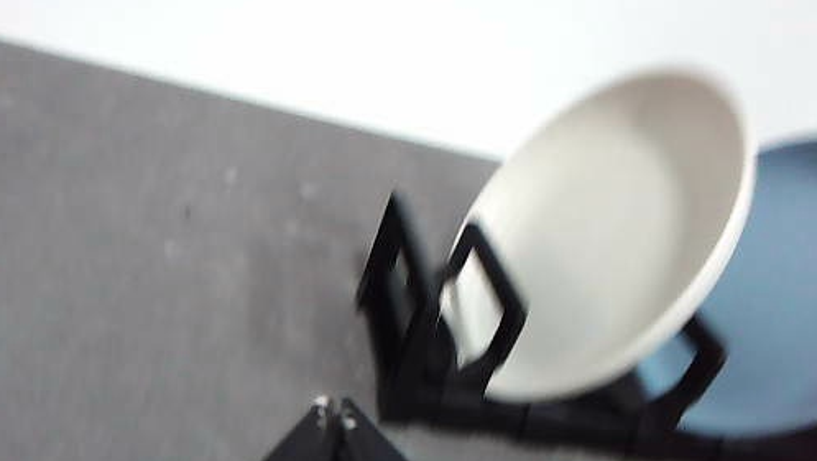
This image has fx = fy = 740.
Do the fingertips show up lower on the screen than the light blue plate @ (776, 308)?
Yes.
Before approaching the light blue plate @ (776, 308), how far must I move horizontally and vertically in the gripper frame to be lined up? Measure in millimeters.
260 millimeters to the right, 103 millimeters down.
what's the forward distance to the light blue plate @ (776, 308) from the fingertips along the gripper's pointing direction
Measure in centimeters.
~29.1 centimeters.
